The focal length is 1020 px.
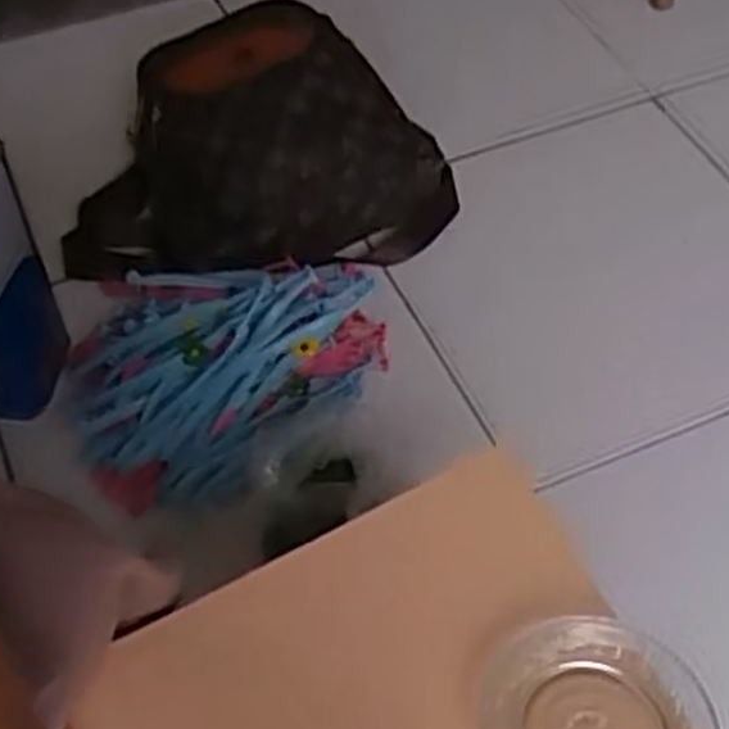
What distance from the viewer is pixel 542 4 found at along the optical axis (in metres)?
1.284

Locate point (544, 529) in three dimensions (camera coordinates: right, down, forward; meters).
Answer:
(0.098, 0.090, 0.557)

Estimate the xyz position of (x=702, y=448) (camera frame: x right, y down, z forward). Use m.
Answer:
(0.293, 0.073, 0.888)

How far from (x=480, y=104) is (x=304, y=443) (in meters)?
0.687

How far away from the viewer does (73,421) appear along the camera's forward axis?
828 mm

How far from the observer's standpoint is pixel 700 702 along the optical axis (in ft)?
1.675

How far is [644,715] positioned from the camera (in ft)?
1.677

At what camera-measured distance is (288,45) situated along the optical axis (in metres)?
0.936

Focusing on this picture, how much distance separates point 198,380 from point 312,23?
0.370m

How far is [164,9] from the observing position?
1217 millimetres

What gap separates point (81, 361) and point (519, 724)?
0.507 metres

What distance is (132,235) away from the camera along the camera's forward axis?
3.201 ft

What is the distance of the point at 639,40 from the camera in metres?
1.483

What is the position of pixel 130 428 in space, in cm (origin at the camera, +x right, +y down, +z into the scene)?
(-19.0, 5.2, 82.1)

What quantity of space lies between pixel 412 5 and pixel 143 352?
658 mm

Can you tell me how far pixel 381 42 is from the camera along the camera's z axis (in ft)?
4.234
